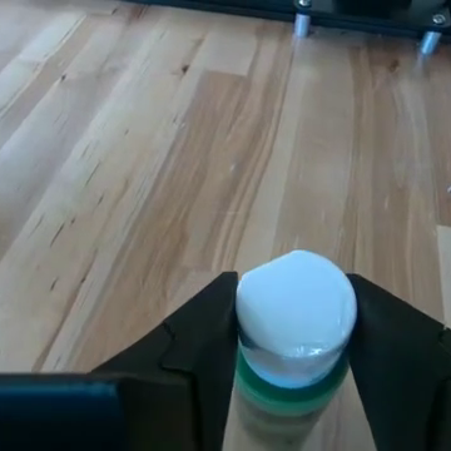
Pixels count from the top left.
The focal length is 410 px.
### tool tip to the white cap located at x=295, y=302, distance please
2.1 cm.

